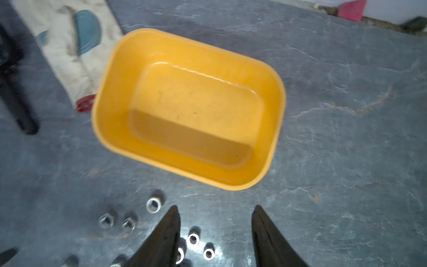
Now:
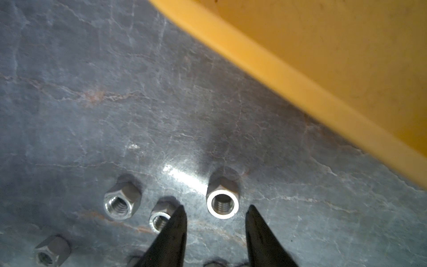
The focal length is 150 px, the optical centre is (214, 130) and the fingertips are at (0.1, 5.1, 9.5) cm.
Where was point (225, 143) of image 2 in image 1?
[152, 178]
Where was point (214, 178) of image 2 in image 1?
[151, 195]
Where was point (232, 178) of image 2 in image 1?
[159, 193]
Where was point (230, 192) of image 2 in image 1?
[155, 199]
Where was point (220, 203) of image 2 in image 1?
[152, 206]
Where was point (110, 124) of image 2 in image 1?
[101, 183]
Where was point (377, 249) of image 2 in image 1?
[233, 211]
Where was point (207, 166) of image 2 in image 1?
[147, 190]
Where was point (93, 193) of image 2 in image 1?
[93, 221]
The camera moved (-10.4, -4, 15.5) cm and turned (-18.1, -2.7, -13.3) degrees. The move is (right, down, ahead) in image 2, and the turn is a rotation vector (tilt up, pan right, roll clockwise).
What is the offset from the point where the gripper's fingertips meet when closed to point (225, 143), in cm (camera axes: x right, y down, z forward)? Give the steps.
In image 1: (152, 178)
Lens distortion: small
Corrected for the turn = (152, 178) rotated by (18.1, 2.7, 13.3) degrees = (159, 115)
Disparity in x = 159 - 225 = -66 px
Pixels from centre = 159 - 214 = -55 px
Depth = (focal length * move right - pixels from centre * move ahead) / disparity = (150 * (-10.4) - (-55) * 15.5) / (-66) = (-1560 - (-852.5)) / (-66) = -707.5 / (-66) = 10.7 cm
Right of the camera = (x - centre x) * depth / focal length = (225 - 214) * 10.7 / 150 = 0.8 cm
Down from the camera = (y - centre y) * depth / focal length = (143 - 130) * 10.7 / 150 = 0.9 cm
From the fingertips = (right, down, depth) - fingertips = (0.8, 0.9, 10.7) - (0.1, 5.1, 9.5) = (0.7, -4.2, 1.2) cm
Between the fingers? no
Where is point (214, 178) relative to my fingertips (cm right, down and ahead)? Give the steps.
In image 1: (151, 195)
Lens distortion: small
Corrected for the turn = (151, 195) rotated by (18.1, 2.7, 13.3) degrees = (156, 130)
Disparity in x = 156 - 214 = -58 px
Pixels from centre = 156 - 214 = -58 px
Depth = (focal length * move right - pixels from centre * move ahead) / disparity = (150 * (-10.4) - (-58) * 15.5) / (-58) = (-1560 - (-899)) / (-58) = -661 / (-58) = 11.4 cm
Right of the camera ~ 0.0 cm
Down from the camera ~ 3.4 cm
From the fingertips = (right, down, depth) - fingertips = (0.0, 3.4, 11.4) - (0.1, 5.1, 9.5) = (-0.1, -1.7, 1.9) cm
Between the fingers? no
